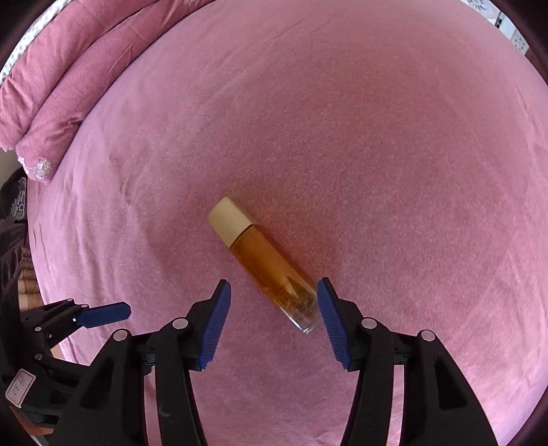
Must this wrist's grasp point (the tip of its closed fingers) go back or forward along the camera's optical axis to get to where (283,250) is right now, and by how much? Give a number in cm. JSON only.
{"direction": "forward", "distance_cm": 2.0}

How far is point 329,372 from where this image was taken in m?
0.13

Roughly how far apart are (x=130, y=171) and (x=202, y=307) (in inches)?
7.92

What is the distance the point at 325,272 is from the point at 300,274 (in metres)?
0.02

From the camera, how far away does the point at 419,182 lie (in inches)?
5.13

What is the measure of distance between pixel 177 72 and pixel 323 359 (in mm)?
358

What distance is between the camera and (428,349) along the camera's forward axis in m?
0.05

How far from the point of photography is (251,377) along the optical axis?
0.14 metres

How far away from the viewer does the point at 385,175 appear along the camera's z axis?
0.14 metres

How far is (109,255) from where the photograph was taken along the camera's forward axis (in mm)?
189

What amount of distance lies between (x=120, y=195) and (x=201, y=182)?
0.389 ft

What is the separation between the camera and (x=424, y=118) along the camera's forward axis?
13.2cm

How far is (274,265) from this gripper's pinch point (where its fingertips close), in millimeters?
17

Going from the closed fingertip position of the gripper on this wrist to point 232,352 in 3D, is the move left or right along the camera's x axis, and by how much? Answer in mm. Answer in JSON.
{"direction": "left", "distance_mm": 34}

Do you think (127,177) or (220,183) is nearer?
(220,183)

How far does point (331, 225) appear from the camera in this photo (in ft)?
0.47

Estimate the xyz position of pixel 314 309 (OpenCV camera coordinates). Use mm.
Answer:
(27, 52, 130)

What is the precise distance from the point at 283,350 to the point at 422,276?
0.12 meters

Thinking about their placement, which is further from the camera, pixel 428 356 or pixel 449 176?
pixel 449 176

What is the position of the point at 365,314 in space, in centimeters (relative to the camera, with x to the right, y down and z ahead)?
(6.6, 5.9, 13.0)

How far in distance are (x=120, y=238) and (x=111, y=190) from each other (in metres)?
0.07

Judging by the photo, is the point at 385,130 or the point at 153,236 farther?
the point at 153,236

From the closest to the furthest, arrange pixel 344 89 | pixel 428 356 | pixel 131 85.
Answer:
pixel 428 356
pixel 344 89
pixel 131 85

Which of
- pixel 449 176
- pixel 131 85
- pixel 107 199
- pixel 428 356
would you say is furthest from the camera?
pixel 131 85

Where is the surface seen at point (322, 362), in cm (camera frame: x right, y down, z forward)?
(3.7, 9.9, 13.2)

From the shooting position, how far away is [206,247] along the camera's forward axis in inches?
6.45

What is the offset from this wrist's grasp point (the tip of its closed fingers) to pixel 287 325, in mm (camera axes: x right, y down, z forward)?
(10, 32, 13)
